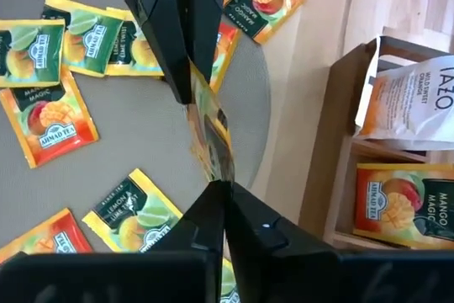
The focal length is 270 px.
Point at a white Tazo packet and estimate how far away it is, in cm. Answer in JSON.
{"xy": [419, 93], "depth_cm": 20.7}
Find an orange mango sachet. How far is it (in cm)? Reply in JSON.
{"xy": [402, 202], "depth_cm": 21.7}
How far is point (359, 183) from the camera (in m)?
0.249
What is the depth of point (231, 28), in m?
0.265
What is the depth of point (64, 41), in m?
0.251
